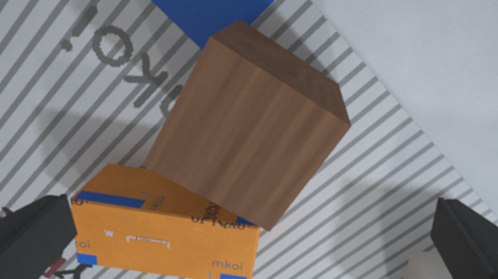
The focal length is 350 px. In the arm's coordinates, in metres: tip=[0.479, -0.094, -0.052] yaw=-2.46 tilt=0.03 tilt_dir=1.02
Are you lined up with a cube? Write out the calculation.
Cube: pixel (249, 125)
Going straight down, the gripper lands at: (265, 169)
Offset right in the picture ≈ -0.005 m
Offset up in the picture ≈ 0.016 m
Picture right, in the arm's axes = (cos(yaw), sin(yaw)) = (cos(-2.46), sin(-2.46)) = (-0.777, -0.630)
Picture up, in the arm's axes = (-sin(yaw), cos(yaw)) = (0.630, -0.777)
Move = offset right × picture right + offset up × picture up = -0.005 × (-0.777, -0.630) + 0.016 × (0.630, -0.777) = (0.014, -0.009) m
Goal = tip + move = (0.479, -0.094) + (0.014, -0.009) = (0.493, -0.103) m
Length of the move = √(0.014² + (-0.009)²) = 0.017 m
Lined up (within 0.02 m)? 0.017 < 0.02, so yes
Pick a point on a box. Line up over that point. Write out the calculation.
Box: pixel (160, 228)
Going straight down, the gripper lands at: (265, 169)
Offset right in the picture ≈ -0.050 m
Offset up in the picture ≈ -0.042 m
Picture right, in the arm's axes = (cos(yaw), sin(yaw)) = (cos(-2.46), sin(-2.46)) = (-0.777, -0.630)
Picture up, in the arm's axes = (-sin(yaw), cos(yaw)) = (0.630, -0.777)
Move = offset right × picture right + offset up × picture up = -0.050 × (-0.777, -0.630) + (-0.042) × (0.630, -0.777) = (0.012, 0.064) m
Goal = tip + move = (0.479, -0.094) + (0.012, 0.064) = (0.491, -0.030) m
Length of the move = √(0.012² + 0.064²) = 0.065 m
Lined up before the move (within 0.02 m)? 0.065 ≥ 0.02, so no
